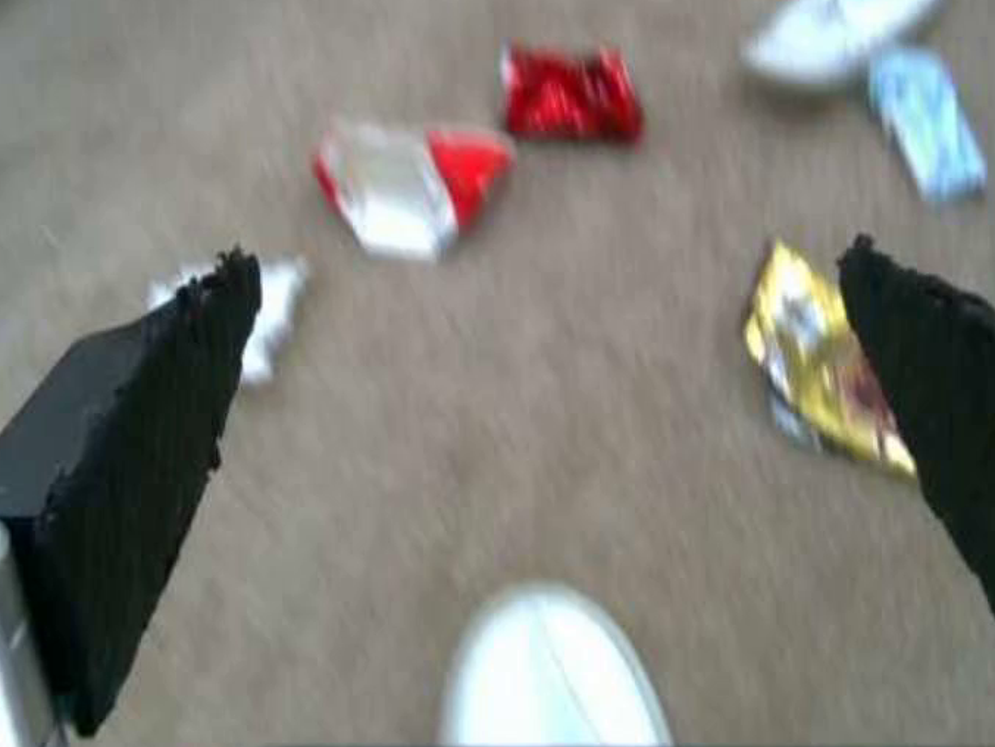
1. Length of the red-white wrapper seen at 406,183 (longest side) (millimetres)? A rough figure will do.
130 millimeters
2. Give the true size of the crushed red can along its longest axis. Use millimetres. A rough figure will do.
108 millimeters
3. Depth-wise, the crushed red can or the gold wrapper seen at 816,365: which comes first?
the gold wrapper
